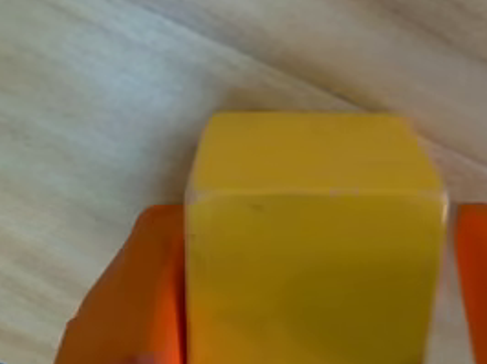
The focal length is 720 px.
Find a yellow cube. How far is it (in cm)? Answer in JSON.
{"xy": [313, 211], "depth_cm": 10.9}
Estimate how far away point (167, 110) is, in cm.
14.0
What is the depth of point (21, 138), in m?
0.141
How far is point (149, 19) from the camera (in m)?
0.133
